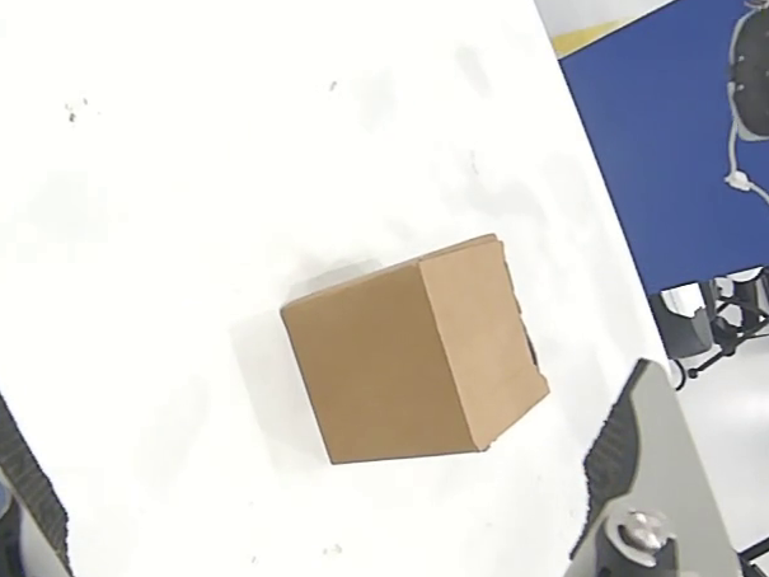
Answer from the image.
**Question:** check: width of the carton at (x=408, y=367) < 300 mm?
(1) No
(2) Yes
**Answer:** (2)

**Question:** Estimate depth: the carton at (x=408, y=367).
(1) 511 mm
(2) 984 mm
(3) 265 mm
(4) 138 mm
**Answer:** (3)

